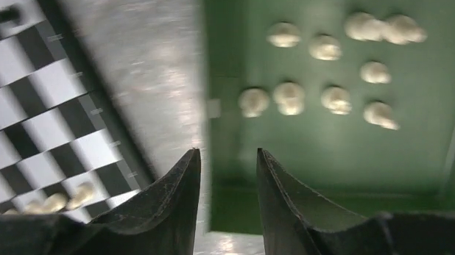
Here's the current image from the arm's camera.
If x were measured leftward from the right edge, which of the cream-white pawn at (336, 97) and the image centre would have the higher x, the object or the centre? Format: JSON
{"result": "the centre"}
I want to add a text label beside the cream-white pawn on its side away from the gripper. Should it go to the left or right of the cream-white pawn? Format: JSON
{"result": "right"}
